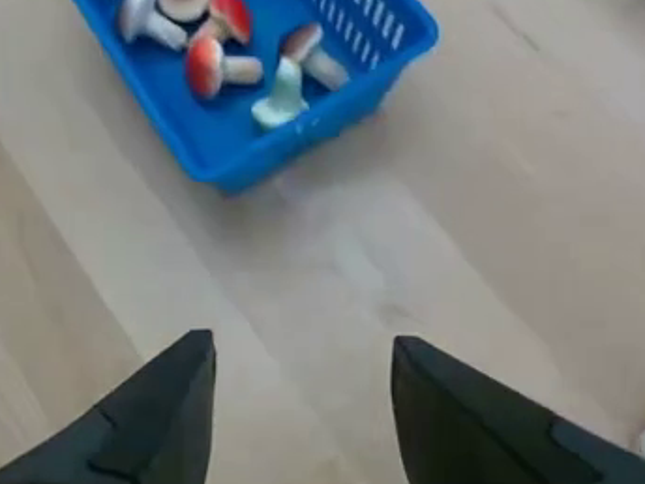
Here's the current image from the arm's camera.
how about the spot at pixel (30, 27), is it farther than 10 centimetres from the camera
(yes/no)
Yes.
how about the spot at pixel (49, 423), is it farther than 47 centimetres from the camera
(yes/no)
No.
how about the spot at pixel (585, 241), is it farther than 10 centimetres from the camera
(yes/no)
Yes.
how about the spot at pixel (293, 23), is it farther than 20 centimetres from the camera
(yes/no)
Yes.
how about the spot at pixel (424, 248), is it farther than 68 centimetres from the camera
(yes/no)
No.
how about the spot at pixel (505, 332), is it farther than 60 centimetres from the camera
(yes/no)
No.
